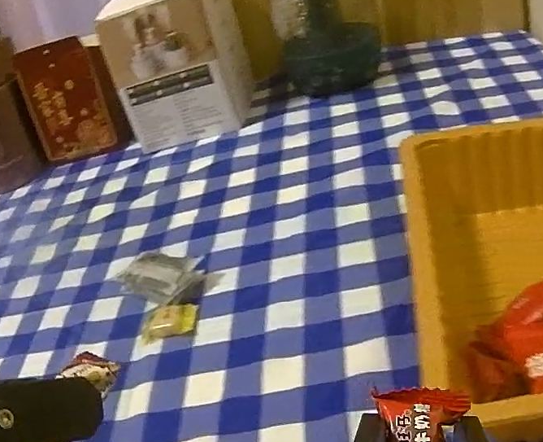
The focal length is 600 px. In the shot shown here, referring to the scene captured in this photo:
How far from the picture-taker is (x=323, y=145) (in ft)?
2.11

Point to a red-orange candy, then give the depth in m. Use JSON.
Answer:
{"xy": [419, 439], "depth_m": 0.127}

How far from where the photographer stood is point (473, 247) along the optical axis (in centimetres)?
43.4

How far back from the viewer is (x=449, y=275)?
36.3 cm

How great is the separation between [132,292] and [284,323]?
0.16 metres

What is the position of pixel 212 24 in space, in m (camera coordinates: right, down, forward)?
(-0.076, -0.226, 0.683)

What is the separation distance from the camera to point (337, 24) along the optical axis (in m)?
0.70

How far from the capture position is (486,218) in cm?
45.9

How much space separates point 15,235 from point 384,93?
18.80 inches

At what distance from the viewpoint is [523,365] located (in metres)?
0.30

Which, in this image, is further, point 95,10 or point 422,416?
point 95,10

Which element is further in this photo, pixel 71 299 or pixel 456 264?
pixel 71 299

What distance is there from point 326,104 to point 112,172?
0.908 ft

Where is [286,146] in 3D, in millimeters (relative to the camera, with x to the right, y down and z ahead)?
(15, -82, 666)

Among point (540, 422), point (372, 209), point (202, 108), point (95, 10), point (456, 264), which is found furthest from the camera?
point (95, 10)

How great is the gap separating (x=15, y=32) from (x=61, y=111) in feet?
3.69

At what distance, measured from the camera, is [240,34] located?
0.81 m

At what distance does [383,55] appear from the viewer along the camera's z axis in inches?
32.33
